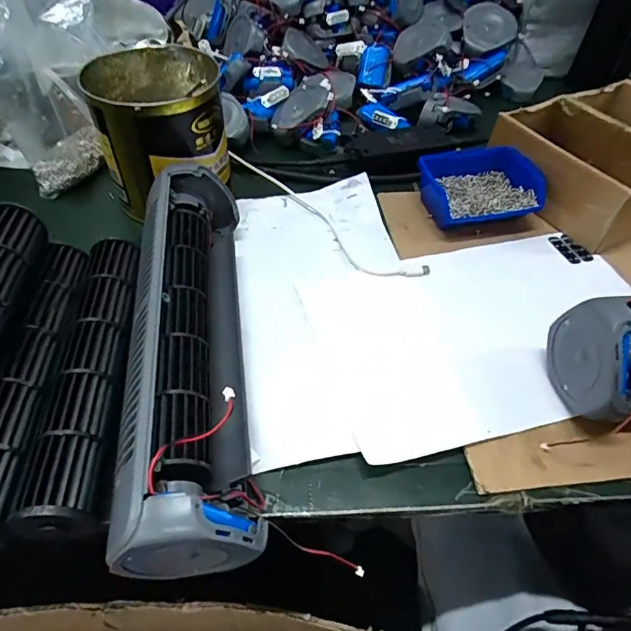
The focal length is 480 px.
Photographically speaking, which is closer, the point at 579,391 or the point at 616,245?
the point at 579,391

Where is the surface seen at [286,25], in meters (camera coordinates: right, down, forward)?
(-0.041, -0.409, 0.669)

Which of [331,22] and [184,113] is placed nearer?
[184,113]

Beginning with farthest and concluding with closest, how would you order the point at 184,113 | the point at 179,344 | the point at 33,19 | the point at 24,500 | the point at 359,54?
the point at 359,54
the point at 33,19
the point at 184,113
the point at 179,344
the point at 24,500

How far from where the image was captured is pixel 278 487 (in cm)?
31.2

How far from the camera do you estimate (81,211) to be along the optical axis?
1.649ft

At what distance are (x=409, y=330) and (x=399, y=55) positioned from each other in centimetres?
44.3

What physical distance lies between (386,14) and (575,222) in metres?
0.440

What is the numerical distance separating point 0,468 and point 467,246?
40.8 centimetres

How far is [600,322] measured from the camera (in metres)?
0.306

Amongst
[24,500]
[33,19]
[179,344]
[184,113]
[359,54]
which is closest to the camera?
[24,500]

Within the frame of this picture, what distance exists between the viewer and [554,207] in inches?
18.87

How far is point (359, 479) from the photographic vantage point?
315 millimetres

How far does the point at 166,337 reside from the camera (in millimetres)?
311

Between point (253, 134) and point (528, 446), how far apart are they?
17.20 inches

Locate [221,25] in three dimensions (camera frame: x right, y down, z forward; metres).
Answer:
(-0.137, -0.422, 0.690)

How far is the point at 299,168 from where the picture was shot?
54.4 centimetres

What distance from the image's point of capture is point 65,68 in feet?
1.635

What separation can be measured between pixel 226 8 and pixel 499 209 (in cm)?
49.5

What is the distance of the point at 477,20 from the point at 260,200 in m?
0.444

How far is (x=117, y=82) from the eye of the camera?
452mm

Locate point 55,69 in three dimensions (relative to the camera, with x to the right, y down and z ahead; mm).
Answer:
(-271, -256, 494)

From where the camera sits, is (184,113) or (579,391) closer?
(579,391)
